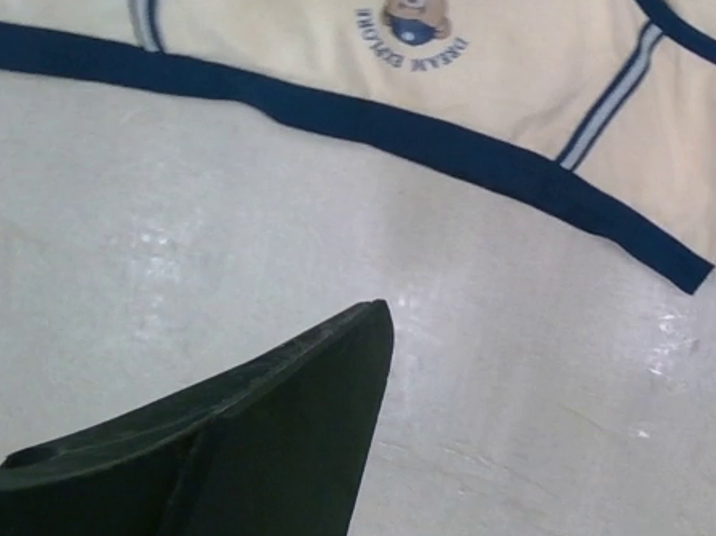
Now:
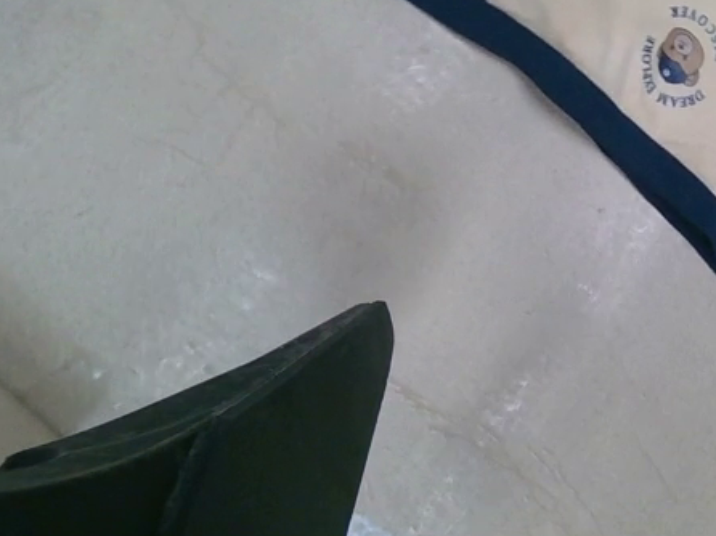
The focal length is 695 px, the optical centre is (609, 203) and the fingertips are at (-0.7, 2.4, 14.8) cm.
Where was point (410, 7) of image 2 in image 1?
[100, 84]
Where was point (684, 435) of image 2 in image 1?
[604, 382]
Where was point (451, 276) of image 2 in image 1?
[280, 319]
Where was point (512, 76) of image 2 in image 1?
[235, 113]
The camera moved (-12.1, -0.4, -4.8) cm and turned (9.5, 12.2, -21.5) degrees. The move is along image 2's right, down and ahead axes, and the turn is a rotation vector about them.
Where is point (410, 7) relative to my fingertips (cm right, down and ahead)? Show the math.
Match in image 1: (100, 84)
Lens distortion: small
With the camera's turn undone = (100, 84) rotated by (-9.5, -12.2, 21.5) degrees = (-64, -48)
Shift in x = -64 - 410 = -474 px
Pixels from centre = -64 - 609 = -673 px
Depth = (focal length * move right - pixels from centre * move ahead) / shift = (695 * (-12.1) - (-673) * (-4.8)) / (-474) = (-8409.5 - 3230.4) / (-474) = -11639.9 / (-474) = 24.6 cm
Right of the camera = (x - centre x) * depth / focal length = (410 - 609) * 24.6 / 695 = -7.0 cm
Down from the camera = (y - centre y) * depth / focal length = (7 - 203) * 24.6 / 695 = -6.9 cm
Offset = (right, down, depth) - fingertips = (-7.0, -6.9, 24.6) - (-0.7, 2.4, 14.8) = (-6.3, -9.3, 9.8) cm
If I closed now, would that point be between the fingertips? no
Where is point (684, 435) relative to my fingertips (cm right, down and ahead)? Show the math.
Match in image 1: (604, 382)
Lens distortion: small
With the camera's turn undone = (604, 382) rotated by (-9.5, -12.2, 21.5) degrees = (356, 473)
Shift in x = 356 - 684 = -328 px
Pixels from centre = 356 - 609 = -253 px
Depth = (focal length * move right - pixels from centre * move ahead) / shift = (695 * (-12.1) - (-253) * (-4.8)) / (-328) = (-8409.5 - 1214.4) / (-328) = -9623.9 / (-328) = 29.3 cm
Right of the camera = (x - centre x) * depth / focal length = (684 - 609) * 29.3 / 695 = 3.2 cm
Down from the camera = (y - centre y) * depth / focal length = (435 - 203) * 29.3 / 695 = 9.8 cm
Offset = (right, down, depth) - fingertips = (3.2, 9.8, 29.3) - (-0.7, 2.4, 14.8) = (3.9, 7.4, 14.5) cm
If I closed now, would that point be between the fingertips? no
